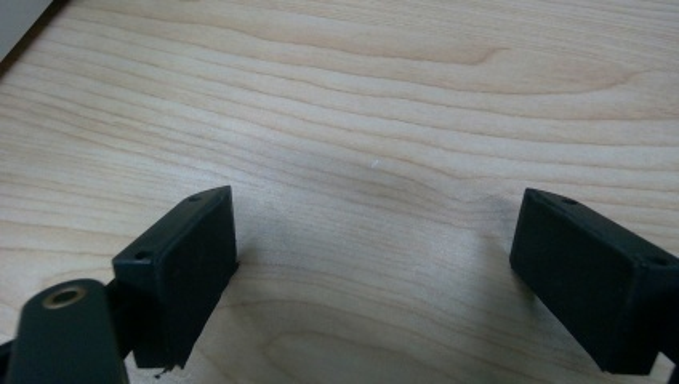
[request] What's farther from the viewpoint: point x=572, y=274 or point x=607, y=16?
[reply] point x=607, y=16
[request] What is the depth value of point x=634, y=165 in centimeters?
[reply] 11.6 centimetres
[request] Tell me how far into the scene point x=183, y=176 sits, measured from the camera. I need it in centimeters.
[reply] 11.5 centimetres
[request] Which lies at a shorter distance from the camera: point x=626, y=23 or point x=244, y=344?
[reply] point x=244, y=344
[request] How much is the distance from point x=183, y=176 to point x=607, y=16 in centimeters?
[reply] 18.6 centimetres
